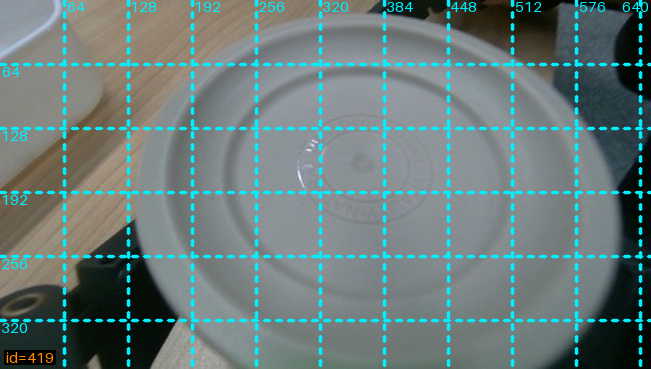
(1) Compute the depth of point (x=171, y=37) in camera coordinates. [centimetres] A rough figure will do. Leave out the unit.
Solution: 22
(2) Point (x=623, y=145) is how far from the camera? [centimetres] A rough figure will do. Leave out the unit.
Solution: 94
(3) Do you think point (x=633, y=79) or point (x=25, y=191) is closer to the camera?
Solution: point (x=25, y=191)
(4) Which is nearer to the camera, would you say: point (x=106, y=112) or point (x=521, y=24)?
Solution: point (x=106, y=112)
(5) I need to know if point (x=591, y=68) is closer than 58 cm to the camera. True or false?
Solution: false
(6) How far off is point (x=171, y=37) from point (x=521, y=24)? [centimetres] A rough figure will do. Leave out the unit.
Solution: 24
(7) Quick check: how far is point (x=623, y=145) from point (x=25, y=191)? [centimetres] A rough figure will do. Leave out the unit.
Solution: 127
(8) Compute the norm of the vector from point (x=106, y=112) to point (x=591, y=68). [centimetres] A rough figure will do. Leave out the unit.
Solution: 143
